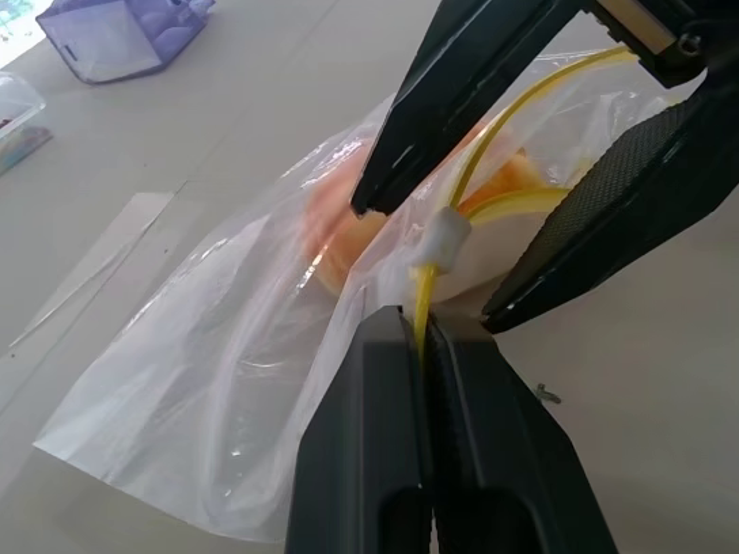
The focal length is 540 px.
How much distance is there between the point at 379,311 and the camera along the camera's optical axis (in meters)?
0.088

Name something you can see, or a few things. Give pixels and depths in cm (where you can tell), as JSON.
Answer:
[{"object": "small white slider", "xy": [444, 238], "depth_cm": 9.3}, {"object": "round orange-yellow snack", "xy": [353, 230]}, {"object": "clear plastic zip bag", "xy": [218, 371]}]

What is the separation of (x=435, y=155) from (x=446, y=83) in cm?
1.2

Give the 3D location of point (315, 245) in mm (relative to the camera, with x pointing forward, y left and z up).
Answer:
(195, 20, 11)

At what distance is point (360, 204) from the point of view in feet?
0.337

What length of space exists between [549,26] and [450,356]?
5.7 centimetres

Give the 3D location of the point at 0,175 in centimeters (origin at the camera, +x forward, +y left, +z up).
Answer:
(40.6, 28.6, 7.9)

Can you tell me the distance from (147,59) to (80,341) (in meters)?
0.321

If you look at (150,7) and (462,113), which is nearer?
(462,113)

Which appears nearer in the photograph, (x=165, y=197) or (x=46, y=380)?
(x=46, y=380)

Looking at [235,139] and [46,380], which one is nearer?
[46,380]

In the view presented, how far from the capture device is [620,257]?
96mm

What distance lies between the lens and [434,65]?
87 mm

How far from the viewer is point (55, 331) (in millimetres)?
256

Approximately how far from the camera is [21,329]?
10.46 inches

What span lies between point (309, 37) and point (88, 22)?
197 mm

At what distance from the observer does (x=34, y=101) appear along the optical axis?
443 mm

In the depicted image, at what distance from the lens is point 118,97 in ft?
1.490
